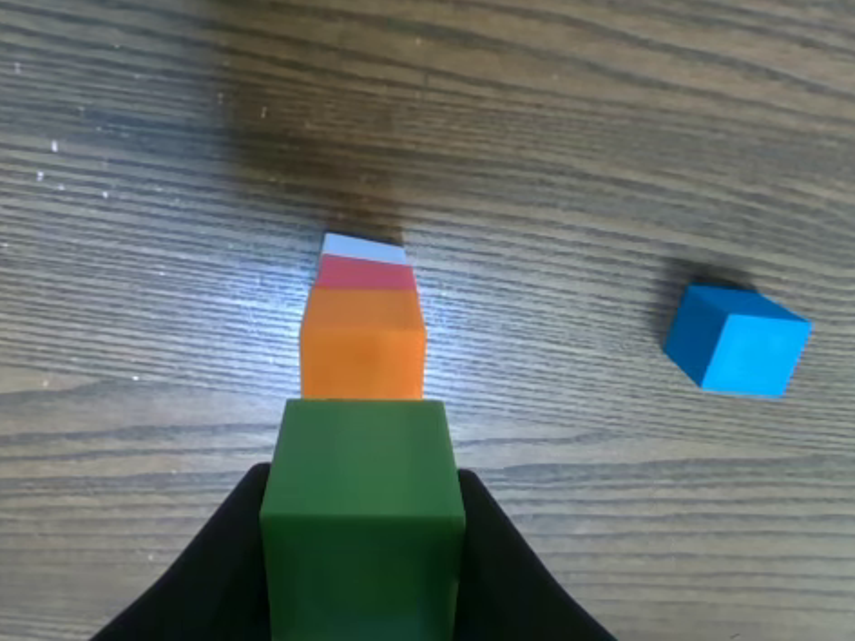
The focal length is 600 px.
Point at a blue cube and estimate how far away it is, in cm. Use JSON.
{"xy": [736, 337], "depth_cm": 17.5}
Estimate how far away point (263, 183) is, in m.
0.19
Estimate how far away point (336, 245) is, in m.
0.18
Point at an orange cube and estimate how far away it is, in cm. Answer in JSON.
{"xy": [363, 348], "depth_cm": 11.8}
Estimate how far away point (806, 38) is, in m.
0.17
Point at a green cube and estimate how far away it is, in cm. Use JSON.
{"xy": [363, 515], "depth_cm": 7.3}
